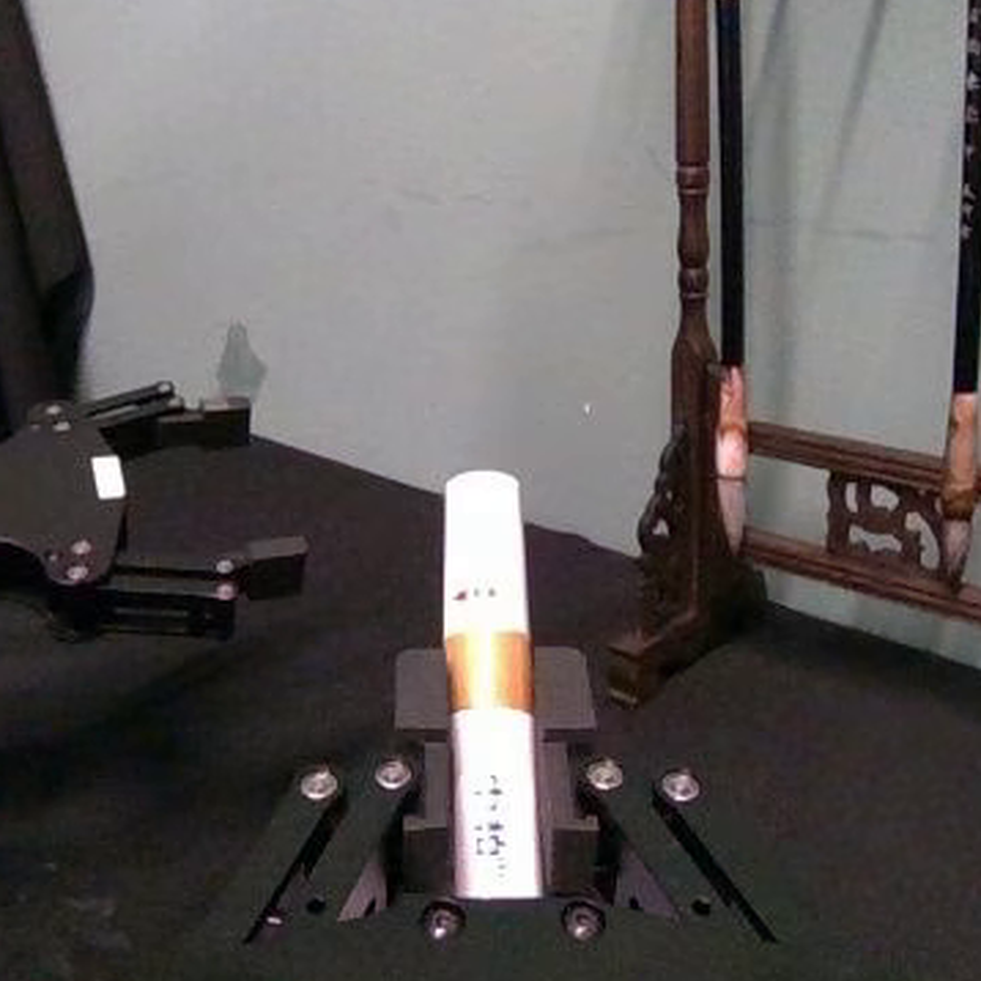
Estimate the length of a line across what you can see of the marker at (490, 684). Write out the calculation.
Physical span ≈ 1.2 cm
Edge pixels: (449, 687), (531, 683)
Span in pixels = sqrt((531 - 449)^2 + (687 - 683)^2) = 82 px
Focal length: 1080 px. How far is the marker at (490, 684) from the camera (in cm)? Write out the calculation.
Distance = focal length * physical span / span in pixels = 1080 * 1.2 / 82 = 15.8 cm
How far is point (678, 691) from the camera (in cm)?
43.1
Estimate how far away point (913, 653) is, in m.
0.442
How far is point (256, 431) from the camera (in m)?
0.812
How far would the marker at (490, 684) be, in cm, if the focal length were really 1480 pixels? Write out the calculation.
Distance = focal length * physical span / span in pixels = 1480 * 1.2 / 82 = 21.7 cm
